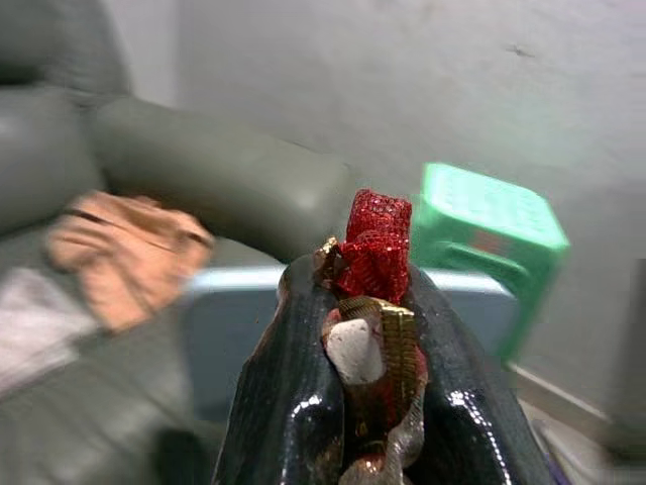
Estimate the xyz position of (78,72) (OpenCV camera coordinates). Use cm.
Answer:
(-51.4, -35.3, 84.0)

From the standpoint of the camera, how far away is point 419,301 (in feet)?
0.225

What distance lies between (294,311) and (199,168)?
782mm

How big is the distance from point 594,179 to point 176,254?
2.864 ft

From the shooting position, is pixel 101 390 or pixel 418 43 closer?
pixel 101 390

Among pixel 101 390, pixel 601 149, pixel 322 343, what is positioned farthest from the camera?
pixel 601 149

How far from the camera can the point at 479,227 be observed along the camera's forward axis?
703 millimetres

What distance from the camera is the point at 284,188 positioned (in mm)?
783

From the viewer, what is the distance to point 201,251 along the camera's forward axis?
0.731 metres

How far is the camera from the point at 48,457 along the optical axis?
0.404 meters

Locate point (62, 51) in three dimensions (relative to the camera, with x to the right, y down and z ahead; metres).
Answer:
(-0.536, -0.389, 0.823)

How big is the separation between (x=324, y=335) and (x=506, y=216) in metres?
0.763

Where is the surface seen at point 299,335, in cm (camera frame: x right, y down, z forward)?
(-0.4, 1.4, 6.1)

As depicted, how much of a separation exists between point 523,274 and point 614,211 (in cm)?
35.5

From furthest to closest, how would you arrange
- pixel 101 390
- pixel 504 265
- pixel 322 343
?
pixel 504 265 → pixel 101 390 → pixel 322 343

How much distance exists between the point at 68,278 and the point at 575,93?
100.3 cm

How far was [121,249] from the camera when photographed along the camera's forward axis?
689 millimetres

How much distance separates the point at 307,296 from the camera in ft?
0.221

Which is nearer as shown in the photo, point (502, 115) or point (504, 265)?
point (504, 265)

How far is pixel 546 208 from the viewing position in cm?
81.0

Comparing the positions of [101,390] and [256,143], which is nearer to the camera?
[101,390]

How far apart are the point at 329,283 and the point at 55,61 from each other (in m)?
0.996

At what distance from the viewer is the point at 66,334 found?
0.545m
